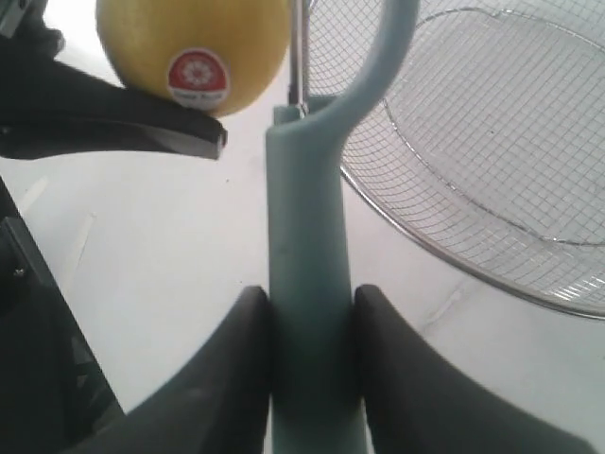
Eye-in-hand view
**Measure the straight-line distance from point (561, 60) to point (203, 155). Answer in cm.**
26.1 cm

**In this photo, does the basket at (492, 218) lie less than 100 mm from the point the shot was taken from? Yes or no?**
no

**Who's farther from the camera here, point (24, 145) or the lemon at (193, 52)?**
point (24, 145)

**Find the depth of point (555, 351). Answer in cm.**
26.0 cm

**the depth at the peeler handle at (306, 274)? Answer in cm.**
10.4 cm

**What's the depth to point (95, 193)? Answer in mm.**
453 mm

